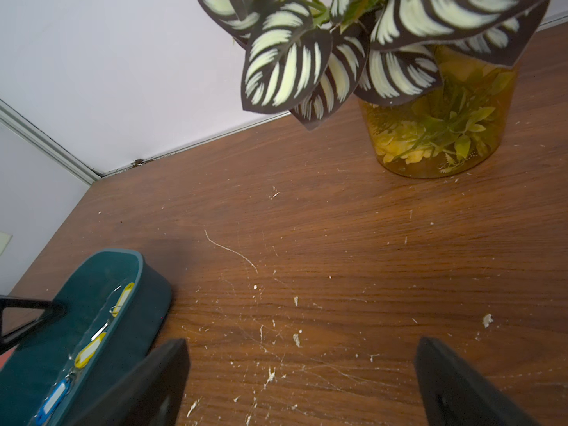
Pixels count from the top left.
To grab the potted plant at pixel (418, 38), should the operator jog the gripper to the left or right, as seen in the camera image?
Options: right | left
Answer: right
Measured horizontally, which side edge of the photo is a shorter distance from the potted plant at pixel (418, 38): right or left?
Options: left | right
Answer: right
